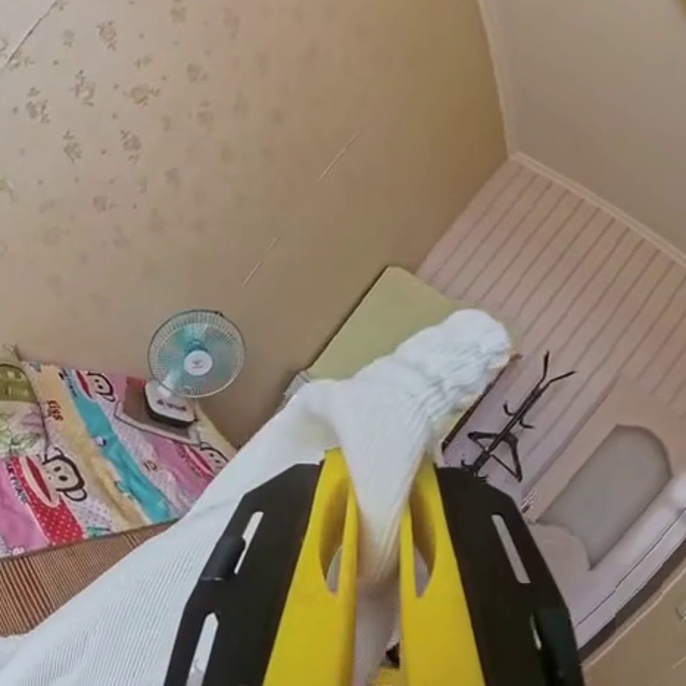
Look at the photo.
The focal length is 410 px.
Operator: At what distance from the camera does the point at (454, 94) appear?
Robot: 2.14 m
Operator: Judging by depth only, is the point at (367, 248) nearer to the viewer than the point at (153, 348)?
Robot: no
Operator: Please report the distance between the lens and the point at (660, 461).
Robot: 2.03 m
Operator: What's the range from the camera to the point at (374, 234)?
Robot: 2.41 m
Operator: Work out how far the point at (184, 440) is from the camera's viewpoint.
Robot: 1.47 m
